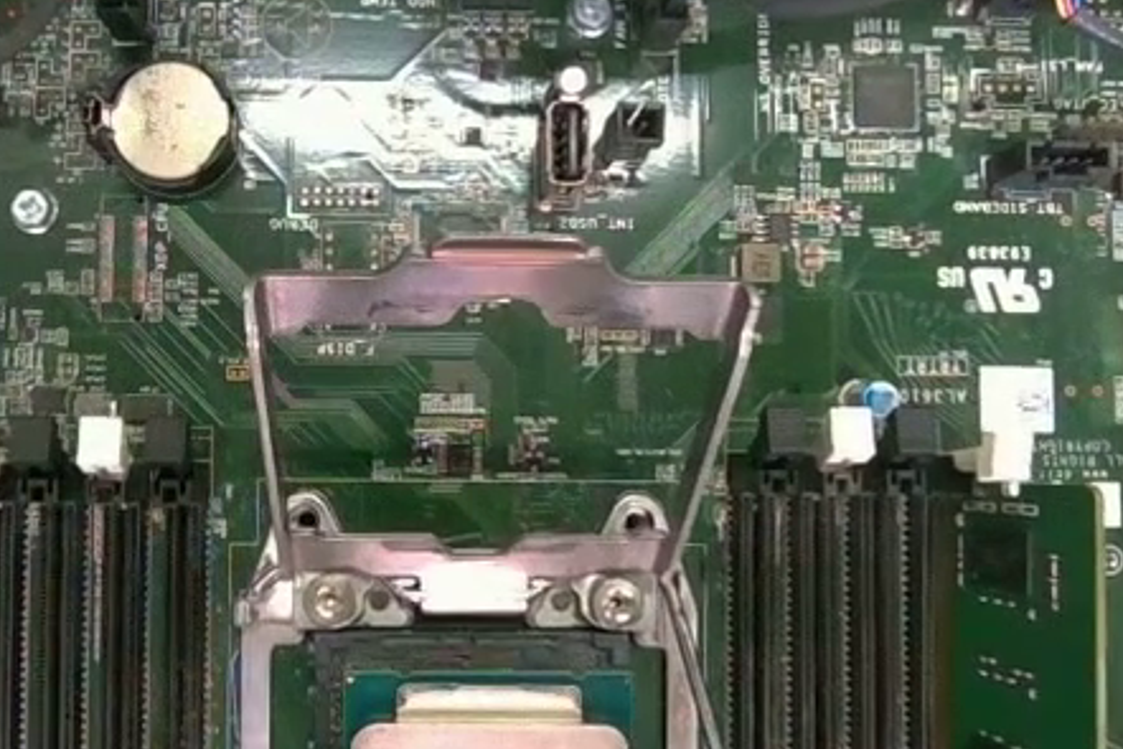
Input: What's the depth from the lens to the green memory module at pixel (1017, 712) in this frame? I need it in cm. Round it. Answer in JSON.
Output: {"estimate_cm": 15}
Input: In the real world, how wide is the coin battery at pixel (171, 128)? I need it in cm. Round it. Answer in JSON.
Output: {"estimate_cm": 2}
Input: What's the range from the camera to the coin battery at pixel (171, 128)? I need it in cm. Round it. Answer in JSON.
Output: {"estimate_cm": 17}
